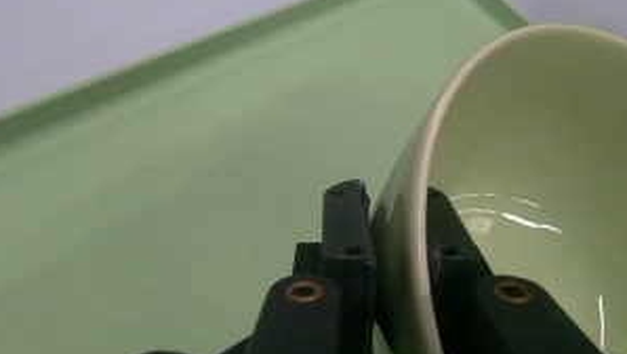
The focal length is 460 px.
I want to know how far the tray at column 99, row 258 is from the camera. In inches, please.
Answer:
Around 6.1 inches.
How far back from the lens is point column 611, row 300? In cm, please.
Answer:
Somewhere near 14.5 centimetres.
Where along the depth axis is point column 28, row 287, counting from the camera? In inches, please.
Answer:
Its depth is about 5.7 inches.
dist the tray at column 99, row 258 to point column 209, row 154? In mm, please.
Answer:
Approximately 57 millimetres.
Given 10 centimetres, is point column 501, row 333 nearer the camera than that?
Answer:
yes
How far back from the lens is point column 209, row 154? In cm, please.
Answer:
The camera is 18.7 centimetres from point column 209, row 154.
